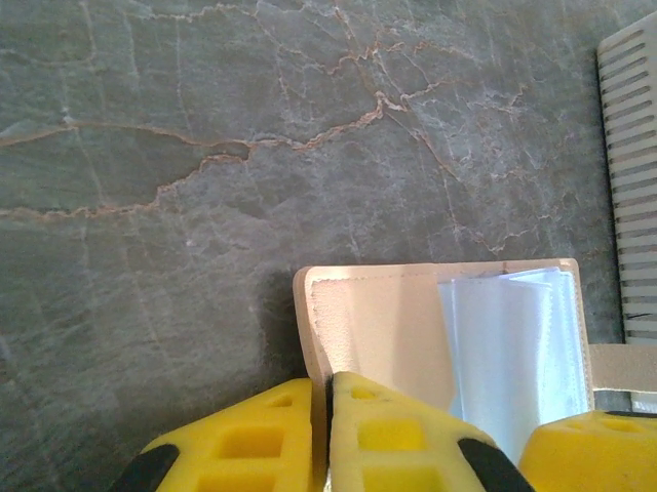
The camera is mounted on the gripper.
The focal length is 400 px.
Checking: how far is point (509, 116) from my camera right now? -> Roughly 18.3 centimetres
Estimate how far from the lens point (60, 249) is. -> Roughly 7.1 centimetres
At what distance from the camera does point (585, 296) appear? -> Roughly 20.9 centimetres
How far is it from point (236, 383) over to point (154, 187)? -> Roughly 4.5 centimetres
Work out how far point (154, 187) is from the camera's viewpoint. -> Roughly 8.3 centimetres
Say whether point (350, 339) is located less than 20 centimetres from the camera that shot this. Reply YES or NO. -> YES
